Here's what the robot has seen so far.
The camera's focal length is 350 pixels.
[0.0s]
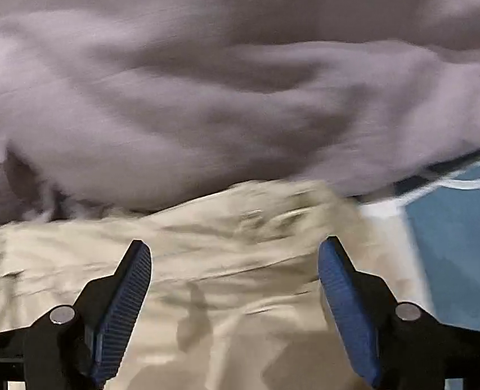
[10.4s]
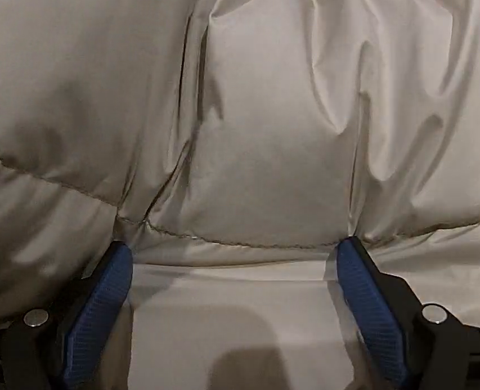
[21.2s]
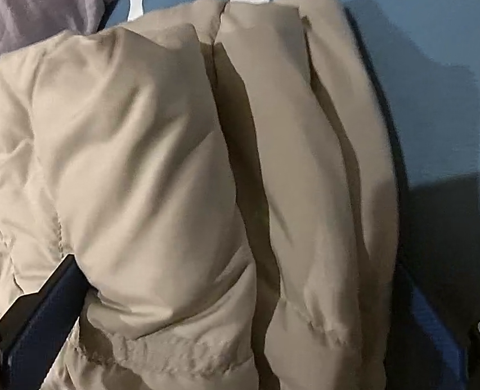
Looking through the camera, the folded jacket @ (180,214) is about 3.1 in away.
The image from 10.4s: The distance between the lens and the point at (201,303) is 4.3 in.
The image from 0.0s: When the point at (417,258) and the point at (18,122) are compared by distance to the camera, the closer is the point at (18,122).
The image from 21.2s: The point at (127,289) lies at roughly 3.2 in from the camera.
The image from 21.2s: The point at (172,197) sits 3.1 in from the camera.
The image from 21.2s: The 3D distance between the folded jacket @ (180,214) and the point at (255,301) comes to 1.2 in.
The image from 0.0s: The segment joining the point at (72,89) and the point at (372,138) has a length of 6.9 in.
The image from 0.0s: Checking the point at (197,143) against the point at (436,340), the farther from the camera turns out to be the point at (197,143).
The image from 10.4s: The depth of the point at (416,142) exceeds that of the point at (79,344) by 1.2 in.
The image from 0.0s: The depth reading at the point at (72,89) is 6.7 in.
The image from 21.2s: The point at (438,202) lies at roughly 4.1 in from the camera.
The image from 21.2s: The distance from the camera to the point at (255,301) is 3.4 in.
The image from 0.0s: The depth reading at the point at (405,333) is 2.8 in.
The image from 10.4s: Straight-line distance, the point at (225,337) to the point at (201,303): 0.5 in.
